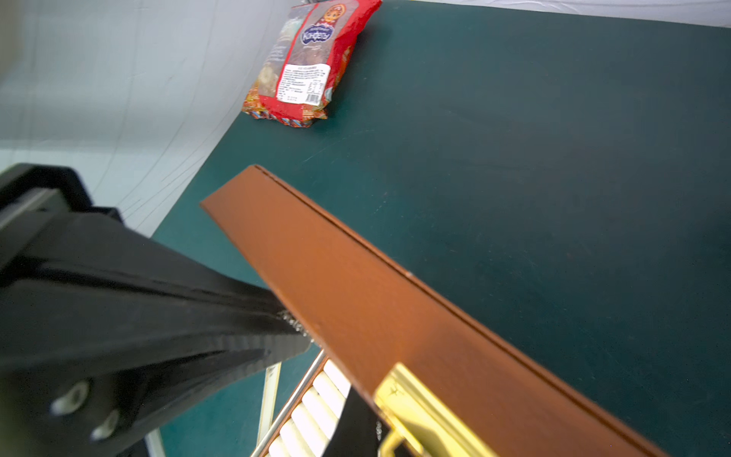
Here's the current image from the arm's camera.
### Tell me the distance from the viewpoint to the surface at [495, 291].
25.4cm.

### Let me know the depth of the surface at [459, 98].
35.3cm.

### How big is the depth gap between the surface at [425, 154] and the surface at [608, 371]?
13.8cm.

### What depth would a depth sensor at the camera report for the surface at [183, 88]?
51.8cm.

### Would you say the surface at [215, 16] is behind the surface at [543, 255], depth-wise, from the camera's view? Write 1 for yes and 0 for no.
1

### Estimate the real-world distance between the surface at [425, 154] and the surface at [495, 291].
17.9cm.

